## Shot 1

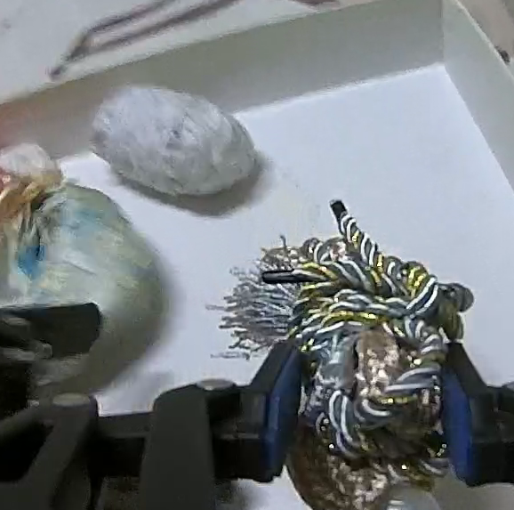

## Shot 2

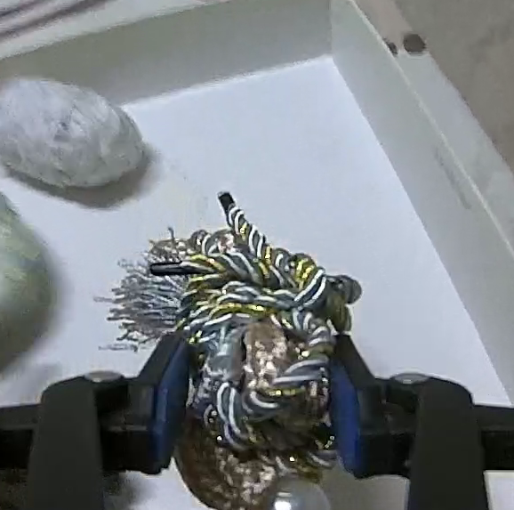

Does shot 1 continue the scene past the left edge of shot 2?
Yes
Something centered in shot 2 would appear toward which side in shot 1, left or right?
Right
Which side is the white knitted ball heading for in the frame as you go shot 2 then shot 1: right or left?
Right
